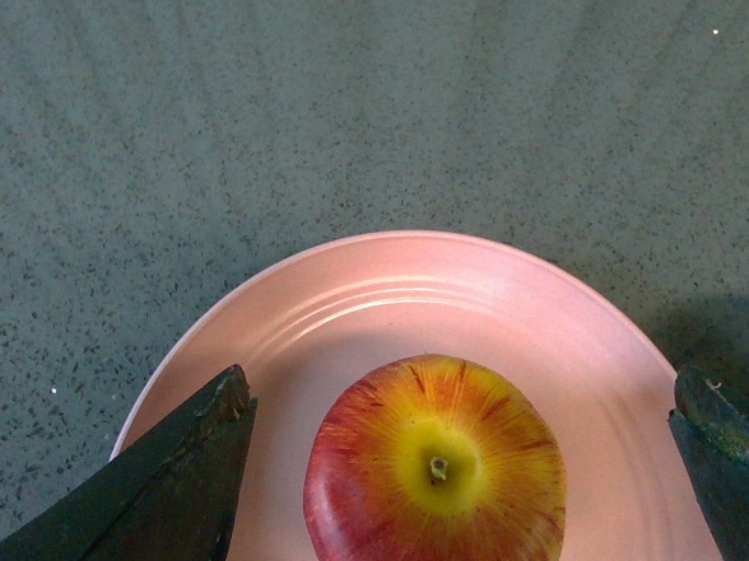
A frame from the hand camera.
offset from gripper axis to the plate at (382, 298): left by 1.9 cm, down by 4.9 cm
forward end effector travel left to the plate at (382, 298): 10.0 cm
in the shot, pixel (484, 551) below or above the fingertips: below
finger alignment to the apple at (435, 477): left by 0.2 cm, down by 3.4 cm
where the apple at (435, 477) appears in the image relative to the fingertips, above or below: below
